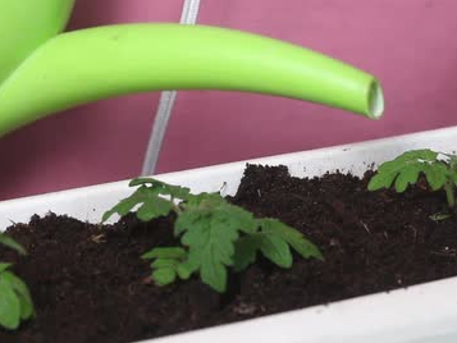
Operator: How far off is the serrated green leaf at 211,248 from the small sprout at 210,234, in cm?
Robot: 0.8 cm
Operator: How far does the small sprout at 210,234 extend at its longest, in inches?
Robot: 4.8 in
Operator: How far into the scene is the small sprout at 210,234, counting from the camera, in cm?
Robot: 73.3 cm
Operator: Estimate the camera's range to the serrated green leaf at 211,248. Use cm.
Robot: 73.0 cm
